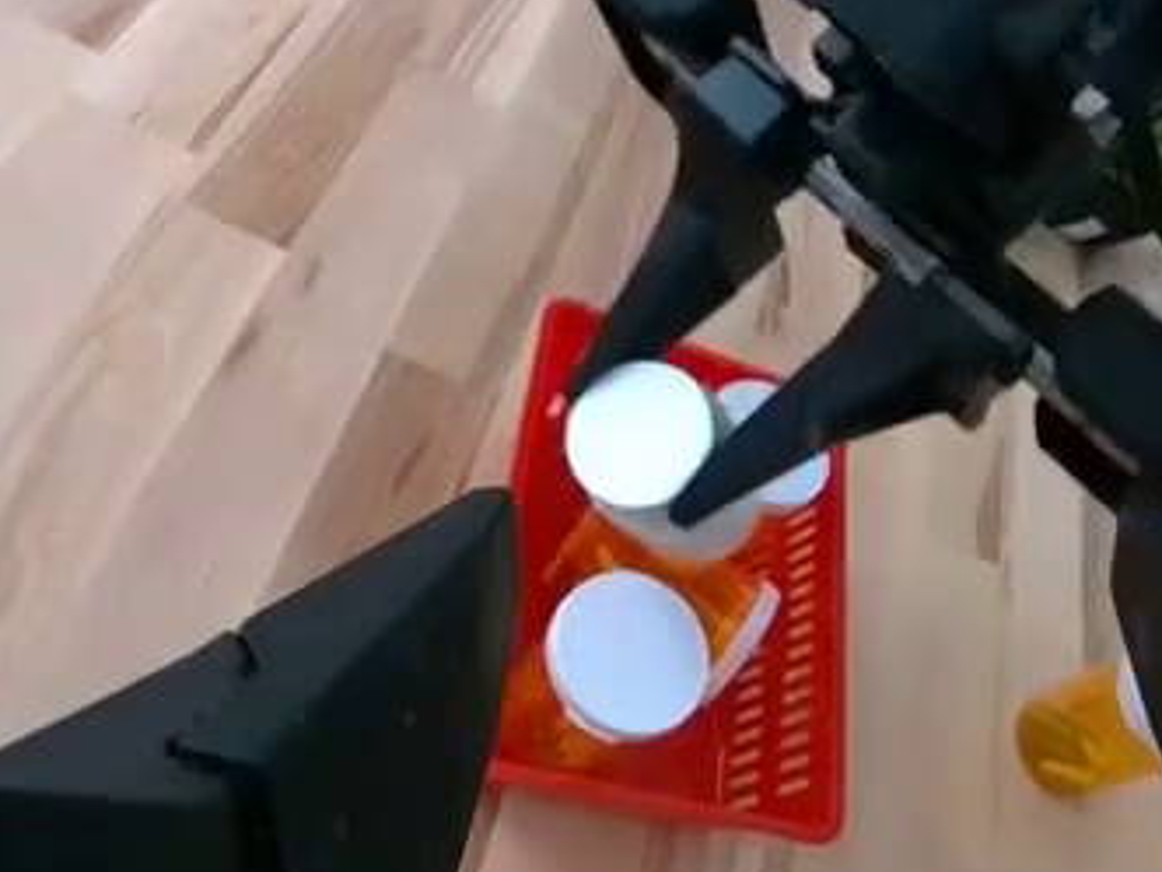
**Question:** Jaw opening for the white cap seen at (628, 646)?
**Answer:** 0.044 meters

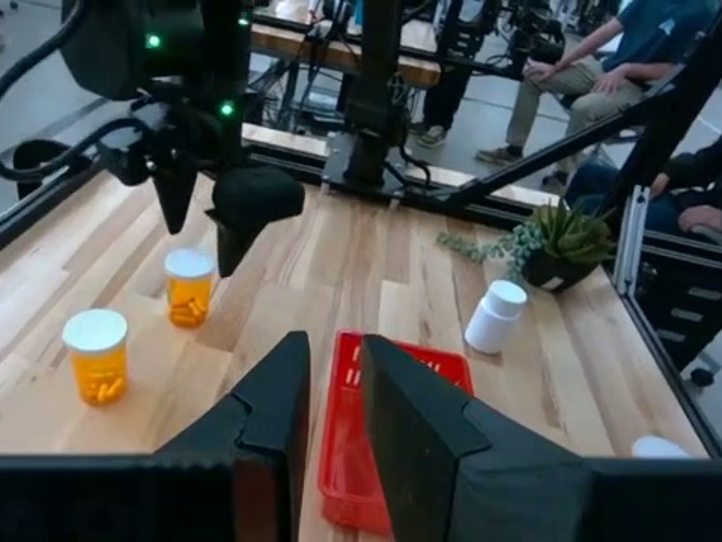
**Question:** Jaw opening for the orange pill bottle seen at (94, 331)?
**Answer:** 0.038 meters

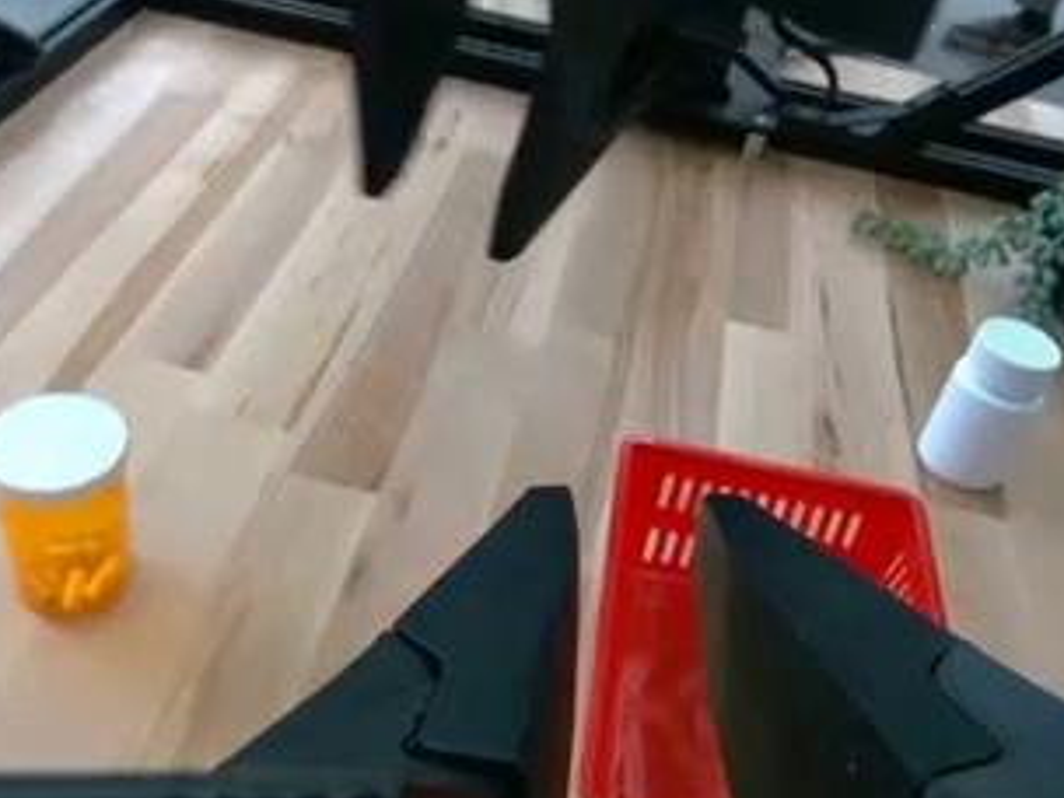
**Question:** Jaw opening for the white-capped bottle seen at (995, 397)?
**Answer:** 0.038 meters

